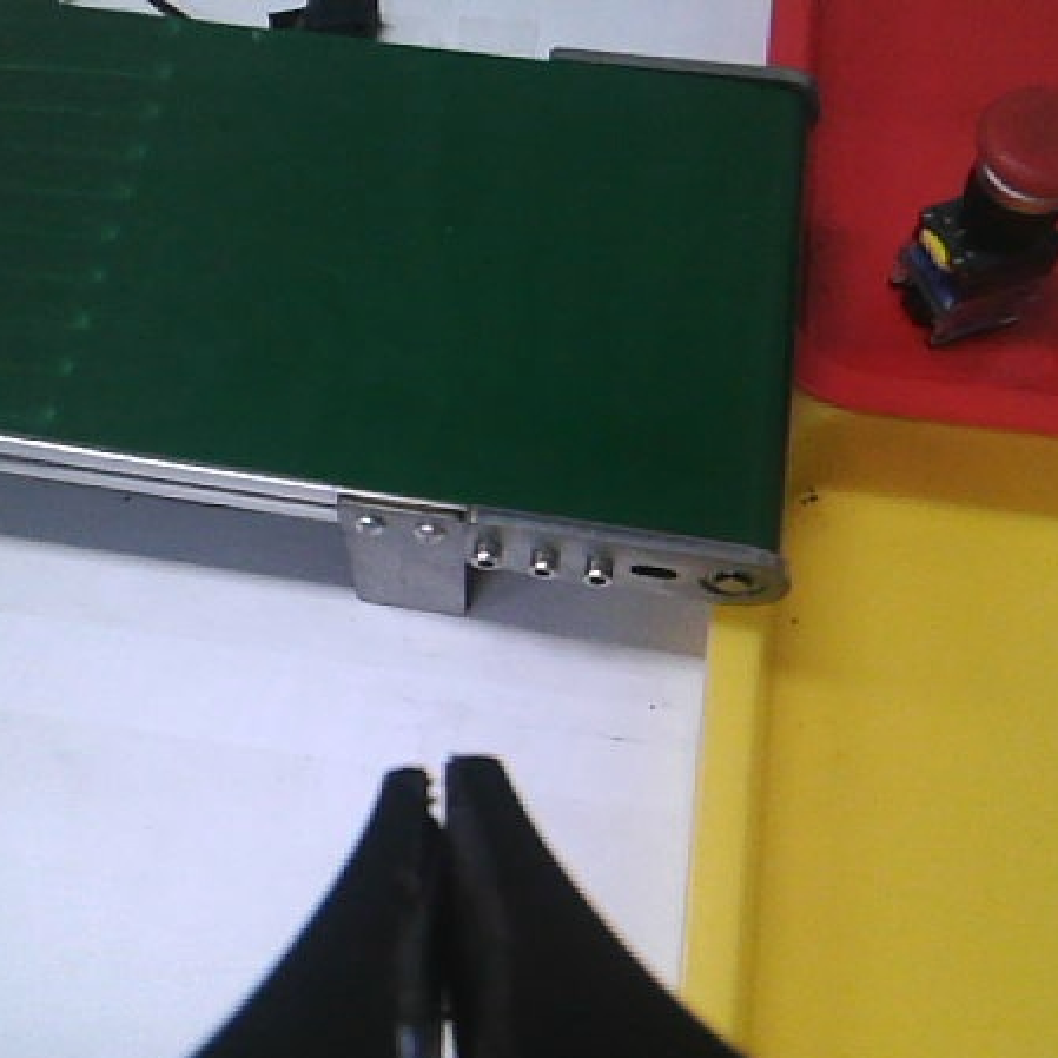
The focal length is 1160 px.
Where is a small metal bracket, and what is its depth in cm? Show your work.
Location: (406, 547)
Edges: (346, 548), (466, 562)
Apparent size = √((466 - 346)² + (562 - 548)²) = 121 px
Actual size ≈ 3.3 cm
Distance = focal length · actual size / apparent size = 1160 · 3.3 / 121 = 31.6 cm
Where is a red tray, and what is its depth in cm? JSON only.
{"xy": [908, 71], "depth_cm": 42.6}
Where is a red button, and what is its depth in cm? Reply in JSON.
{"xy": [1049, 142], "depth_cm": 31.3}
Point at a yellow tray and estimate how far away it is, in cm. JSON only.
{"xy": [941, 931], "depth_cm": 30.5}
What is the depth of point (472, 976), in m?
0.082
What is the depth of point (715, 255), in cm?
31.3
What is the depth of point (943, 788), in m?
0.320
